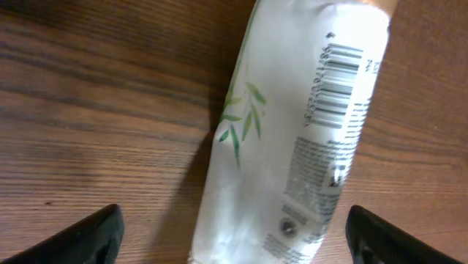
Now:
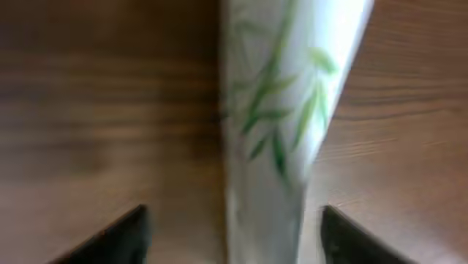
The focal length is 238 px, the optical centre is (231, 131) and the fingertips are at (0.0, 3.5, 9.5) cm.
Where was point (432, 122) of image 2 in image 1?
[436, 174]
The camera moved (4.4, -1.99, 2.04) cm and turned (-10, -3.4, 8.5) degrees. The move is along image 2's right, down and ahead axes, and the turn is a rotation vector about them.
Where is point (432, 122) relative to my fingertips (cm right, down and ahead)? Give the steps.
In image 1: (436, 174)
Lens distortion: small
With the camera's turn undone = (436, 174) rotated by (10, 3.4, -8.5) degrees = (462, 100)
Shift in x = 462 - 432 = 30 px
Pixels from centre = 462 - 231 = 231 px
Depth = (focal length * move right - pixels from centre * move ahead) / shift = (238 * 4.4 - 231 * 2.04) / 30 = (1047.2 - 471.24) / 30 = 575.96 / 30 = 19.2 cm
Right of the camera: about 16.4 cm
Down from the camera: about -0.7 cm
Offset = (right, down, depth) - fingertips = (16.4, -0.7, 19.2) - (0.0, 3.5, 9.5) = (16.4, -4.2, 9.7) cm
Between the fingers? no
